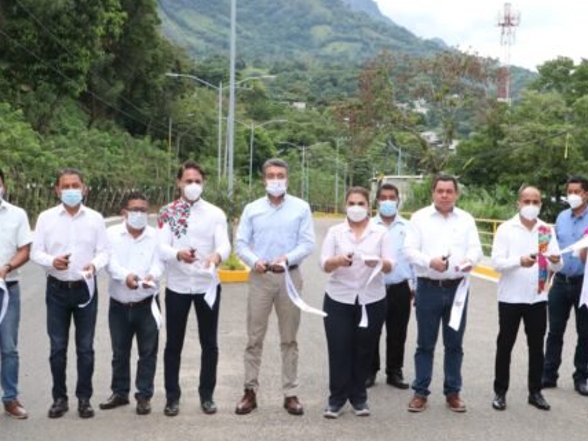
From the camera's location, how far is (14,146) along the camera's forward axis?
120ft

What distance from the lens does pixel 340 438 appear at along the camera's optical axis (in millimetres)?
6359

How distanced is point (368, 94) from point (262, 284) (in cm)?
4956

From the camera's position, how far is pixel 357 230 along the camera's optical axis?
7.15 meters

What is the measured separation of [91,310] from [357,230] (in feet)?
7.08

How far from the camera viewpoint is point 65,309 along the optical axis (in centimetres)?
682

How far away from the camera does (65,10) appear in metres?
50.0

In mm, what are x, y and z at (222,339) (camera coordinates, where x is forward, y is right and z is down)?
(10658, -847, 1405)

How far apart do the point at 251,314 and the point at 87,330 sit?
1.28 m

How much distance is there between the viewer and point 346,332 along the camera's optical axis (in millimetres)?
7102

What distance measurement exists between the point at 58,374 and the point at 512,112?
128 feet

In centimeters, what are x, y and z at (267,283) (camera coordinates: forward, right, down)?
(708, -21, 49)

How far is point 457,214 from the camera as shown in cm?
743

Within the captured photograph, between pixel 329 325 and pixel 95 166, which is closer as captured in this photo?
pixel 329 325

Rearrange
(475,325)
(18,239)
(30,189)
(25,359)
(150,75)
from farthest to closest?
(150,75), (30,189), (475,325), (25,359), (18,239)

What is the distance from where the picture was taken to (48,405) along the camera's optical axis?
717 cm

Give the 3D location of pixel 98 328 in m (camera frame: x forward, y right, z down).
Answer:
(11.31, -2.46, 1.36)

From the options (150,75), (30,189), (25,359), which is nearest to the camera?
(25,359)

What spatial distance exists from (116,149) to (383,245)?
56062 mm

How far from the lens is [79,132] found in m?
57.2

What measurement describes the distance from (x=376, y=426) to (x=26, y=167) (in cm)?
3381

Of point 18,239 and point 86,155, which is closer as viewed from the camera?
point 18,239

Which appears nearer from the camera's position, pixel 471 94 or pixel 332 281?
pixel 332 281
